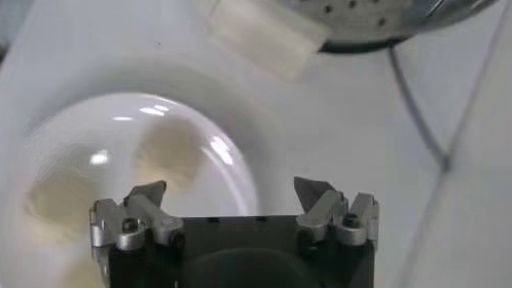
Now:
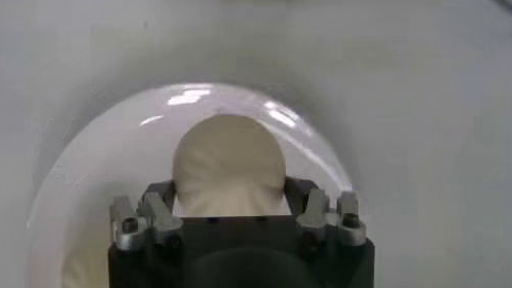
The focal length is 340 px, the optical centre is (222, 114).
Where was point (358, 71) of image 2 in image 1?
[301, 148]
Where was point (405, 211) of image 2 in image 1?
hidden
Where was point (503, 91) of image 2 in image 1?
[402, 209]
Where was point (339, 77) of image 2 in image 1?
[285, 146]
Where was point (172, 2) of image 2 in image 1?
[187, 36]
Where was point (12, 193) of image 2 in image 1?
[7, 125]
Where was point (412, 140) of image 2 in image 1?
hidden
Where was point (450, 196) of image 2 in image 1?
hidden
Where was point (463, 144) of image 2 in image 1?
hidden
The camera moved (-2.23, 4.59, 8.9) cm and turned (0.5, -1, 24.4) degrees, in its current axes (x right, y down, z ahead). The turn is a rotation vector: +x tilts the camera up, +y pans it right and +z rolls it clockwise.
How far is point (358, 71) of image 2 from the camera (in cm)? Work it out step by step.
Match in image 1: (301, 148)
Lens distortion: small
Corrected for the turn = (301, 148) rotated by (-0.5, 1, -24.4) degrees = (315, 114)
Disparity in x = 315 - 358 = -43 px
Pixels from centre = 315 - 222 = 93 px
Depth = (focal length · move right - pixels from centre · move ahead) / disparity = (340 · (-2.23) - 93 · 8.9) / (-43) = (-758.2 - 827.7) / (-43) = -1585.9 / (-43) = 36.9 cm
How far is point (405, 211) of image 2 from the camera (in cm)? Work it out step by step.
Match in image 1: hidden, so can't triangulate
Depth by eye ≈ 35.9 cm
